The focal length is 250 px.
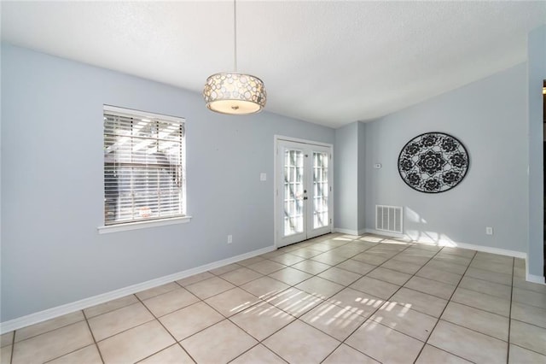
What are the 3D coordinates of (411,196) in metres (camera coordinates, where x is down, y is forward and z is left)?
(0.28, 4.92, -2.78)

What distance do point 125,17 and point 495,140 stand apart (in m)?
5.28

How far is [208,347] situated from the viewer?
1.89 metres

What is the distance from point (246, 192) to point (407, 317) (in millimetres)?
2569

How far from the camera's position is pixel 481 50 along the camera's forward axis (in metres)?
3.14

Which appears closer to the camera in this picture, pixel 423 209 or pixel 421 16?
pixel 421 16

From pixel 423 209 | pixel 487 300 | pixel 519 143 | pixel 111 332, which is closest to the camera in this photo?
pixel 111 332

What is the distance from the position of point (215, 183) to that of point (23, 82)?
211cm

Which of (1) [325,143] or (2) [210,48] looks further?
(1) [325,143]

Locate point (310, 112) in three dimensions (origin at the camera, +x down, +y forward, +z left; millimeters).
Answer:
(-1268, 4480, -677)

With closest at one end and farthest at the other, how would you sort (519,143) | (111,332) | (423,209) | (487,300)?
(111,332), (487,300), (519,143), (423,209)

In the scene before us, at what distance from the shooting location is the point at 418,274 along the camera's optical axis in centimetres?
324

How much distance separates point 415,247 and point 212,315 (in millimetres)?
3827

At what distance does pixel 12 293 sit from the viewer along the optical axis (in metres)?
2.11

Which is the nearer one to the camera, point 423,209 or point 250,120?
point 250,120

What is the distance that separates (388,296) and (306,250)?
1791 millimetres

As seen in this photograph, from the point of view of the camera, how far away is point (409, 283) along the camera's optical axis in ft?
9.82

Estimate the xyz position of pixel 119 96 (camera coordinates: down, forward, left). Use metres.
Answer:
(-0.93, 2.66, 1.66)

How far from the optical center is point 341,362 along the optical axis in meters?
1.72

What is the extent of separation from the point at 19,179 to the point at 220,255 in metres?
2.32

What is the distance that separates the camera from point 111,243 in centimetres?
262

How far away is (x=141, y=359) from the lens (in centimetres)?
177

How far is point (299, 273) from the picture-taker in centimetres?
335
